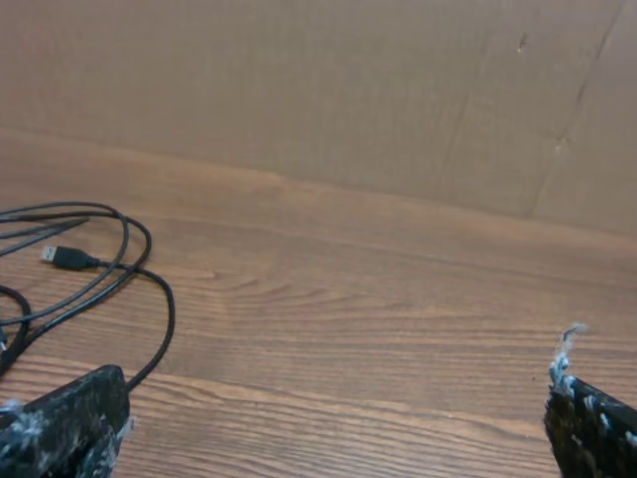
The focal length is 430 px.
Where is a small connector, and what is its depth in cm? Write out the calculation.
Position in the image: (67, 258)
Edges: (41, 253), (99, 263)
Span in pixels = √((99 − 41)² + (263 − 253)²) = 59 px
Real span ≈ 4.7 cm
Depth = focal length × real span / span in pixels = 430 × 4.7 / 59 = 34.3 cm
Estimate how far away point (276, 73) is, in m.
0.557
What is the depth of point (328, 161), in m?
0.610
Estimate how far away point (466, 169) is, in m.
0.612
